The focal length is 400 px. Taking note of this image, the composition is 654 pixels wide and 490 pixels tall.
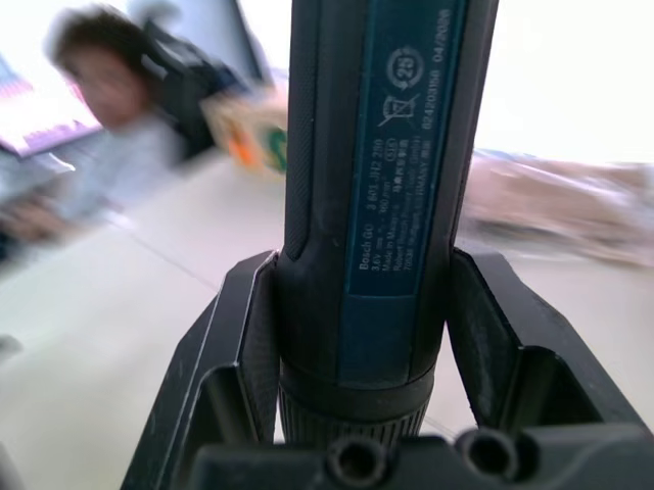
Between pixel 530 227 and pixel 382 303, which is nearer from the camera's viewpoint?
pixel 382 303

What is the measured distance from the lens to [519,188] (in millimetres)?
467

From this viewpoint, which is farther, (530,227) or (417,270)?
(530,227)

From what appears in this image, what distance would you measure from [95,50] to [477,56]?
977mm

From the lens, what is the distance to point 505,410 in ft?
0.207

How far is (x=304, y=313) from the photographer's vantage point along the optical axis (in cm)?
7.9

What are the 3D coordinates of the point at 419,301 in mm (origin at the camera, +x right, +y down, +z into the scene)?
(17, 11, 75)

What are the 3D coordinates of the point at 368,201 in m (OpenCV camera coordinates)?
(0.007, -0.007, 0.066)

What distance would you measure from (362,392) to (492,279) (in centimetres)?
3.5

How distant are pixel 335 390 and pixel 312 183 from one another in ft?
0.142

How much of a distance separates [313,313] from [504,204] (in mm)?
438

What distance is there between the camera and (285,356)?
0.289 feet

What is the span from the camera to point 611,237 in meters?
0.397

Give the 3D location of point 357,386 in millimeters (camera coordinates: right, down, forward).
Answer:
(6, 29, 81)

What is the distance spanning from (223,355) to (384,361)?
0.110 ft

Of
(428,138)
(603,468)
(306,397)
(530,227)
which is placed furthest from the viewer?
(530,227)

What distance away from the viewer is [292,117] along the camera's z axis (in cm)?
6.9

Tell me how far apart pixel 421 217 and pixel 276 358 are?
0.043m

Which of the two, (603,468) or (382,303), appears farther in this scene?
(382,303)

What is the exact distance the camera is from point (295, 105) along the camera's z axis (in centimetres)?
6.7

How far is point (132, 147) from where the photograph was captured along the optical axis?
36.07 inches

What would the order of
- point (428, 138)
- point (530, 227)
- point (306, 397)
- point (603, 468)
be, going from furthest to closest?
point (530, 227) → point (306, 397) → point (428, 138) → point (603, 468)

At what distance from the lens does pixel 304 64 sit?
64mm
